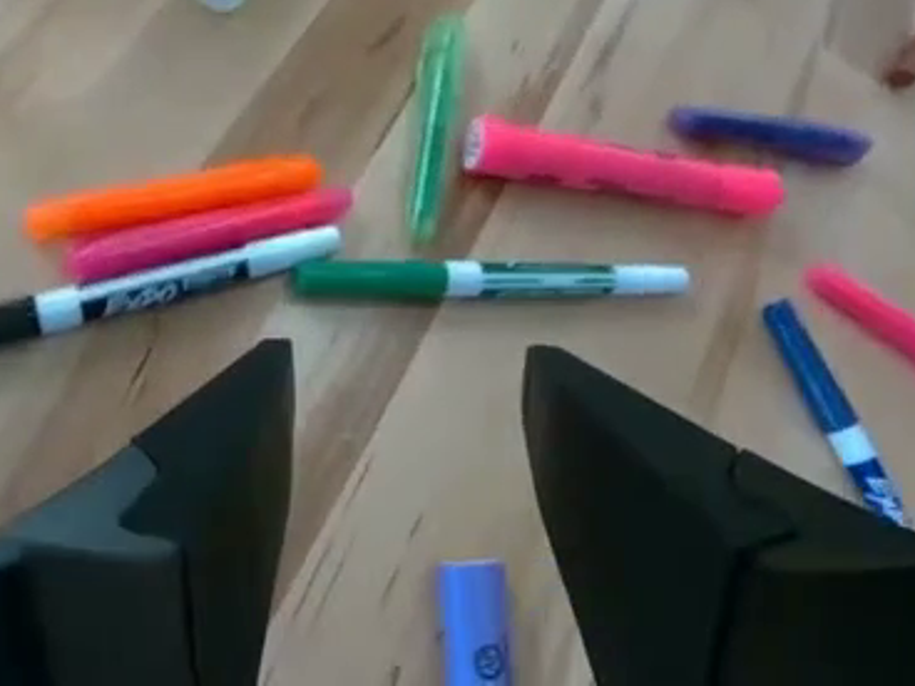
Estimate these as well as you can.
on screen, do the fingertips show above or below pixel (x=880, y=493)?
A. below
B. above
B

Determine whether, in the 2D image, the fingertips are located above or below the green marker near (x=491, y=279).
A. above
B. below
B

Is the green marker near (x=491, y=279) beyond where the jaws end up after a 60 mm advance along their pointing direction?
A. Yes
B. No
A

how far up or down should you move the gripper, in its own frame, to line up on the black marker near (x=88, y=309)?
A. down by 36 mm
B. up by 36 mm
A

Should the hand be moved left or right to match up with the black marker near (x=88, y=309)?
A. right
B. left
B

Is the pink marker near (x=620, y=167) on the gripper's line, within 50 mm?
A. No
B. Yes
A

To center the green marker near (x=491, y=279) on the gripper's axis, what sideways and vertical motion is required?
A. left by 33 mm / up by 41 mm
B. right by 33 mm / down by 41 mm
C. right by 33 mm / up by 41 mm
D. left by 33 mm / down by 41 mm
B

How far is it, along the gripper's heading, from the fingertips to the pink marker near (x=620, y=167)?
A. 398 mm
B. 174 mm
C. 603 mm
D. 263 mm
B

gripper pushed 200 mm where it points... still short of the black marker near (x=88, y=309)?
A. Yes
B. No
B

